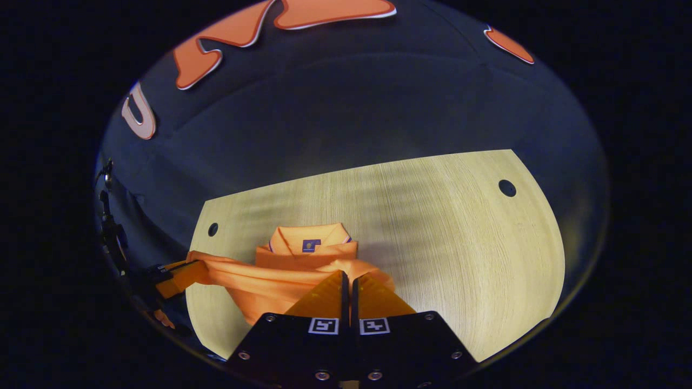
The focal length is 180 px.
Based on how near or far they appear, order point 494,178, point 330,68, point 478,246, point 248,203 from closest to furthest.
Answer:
point 330,68, point 478,246, point 494,178, point 248,203

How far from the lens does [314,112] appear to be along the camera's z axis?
26.1 centimetres

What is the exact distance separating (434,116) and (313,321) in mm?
360

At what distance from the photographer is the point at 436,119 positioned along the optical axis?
26.7 cm

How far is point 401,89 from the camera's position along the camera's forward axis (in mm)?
213

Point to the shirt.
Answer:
[281, 281]

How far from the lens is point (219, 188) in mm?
482

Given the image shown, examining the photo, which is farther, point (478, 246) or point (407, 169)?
point (407, 169)

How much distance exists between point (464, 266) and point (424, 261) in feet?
0.262

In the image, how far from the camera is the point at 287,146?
0.345m

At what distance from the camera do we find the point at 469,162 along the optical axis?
0.371 m

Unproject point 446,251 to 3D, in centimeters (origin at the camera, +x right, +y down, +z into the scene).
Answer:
(18.2, 10.9, 26.7)

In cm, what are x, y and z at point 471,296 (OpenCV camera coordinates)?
(21.6, 19.3, 19.5)

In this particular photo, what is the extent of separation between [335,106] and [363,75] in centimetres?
7.9

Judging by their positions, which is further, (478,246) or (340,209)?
(340,209)

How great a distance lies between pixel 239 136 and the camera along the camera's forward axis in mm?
293

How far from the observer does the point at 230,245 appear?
0.392m

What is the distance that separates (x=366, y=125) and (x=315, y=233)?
0.268 meters
